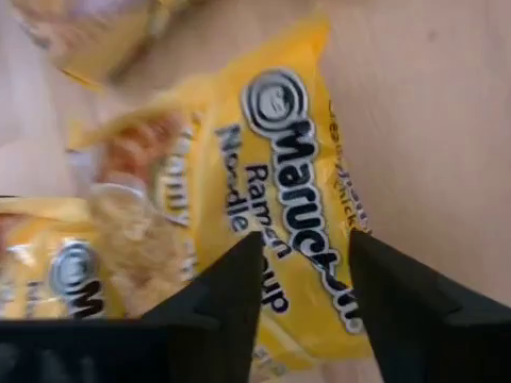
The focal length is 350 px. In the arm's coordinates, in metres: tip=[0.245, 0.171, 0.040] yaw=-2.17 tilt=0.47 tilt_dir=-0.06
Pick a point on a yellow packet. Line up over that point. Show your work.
Yellow packet: pixel (278, 182)
Spot straight below the gripper: (317, 246)
Gap right in the image: about -0.014 m
Gap up in the image: about 0.022 m
Image right, in the arm's axes = (cos(yaw), sin(yaw)) = (cos(-2.17), sin(-2.17)) = (-0.564, -0.826)
Image up, in the arm's axes = (-sin(yaw), cos(yaw)) = (0.826, -0.564)
Move = gap right * image right + gap up * image up = -0.014 * (-0.564, -0.826) + 0.022 * (0.826, -0.564) = (0.026, -0.001) m
Target = tip + move = (0.245, 0.171) + (0.026, -0.001) = (0.271, 0.170) m
Distance to move = sqrt(0.026^2 + (-0.001)^2) = 0.026 m
Lined up before moving (within 0.02 m)? 0.026 >= 0.02, so no
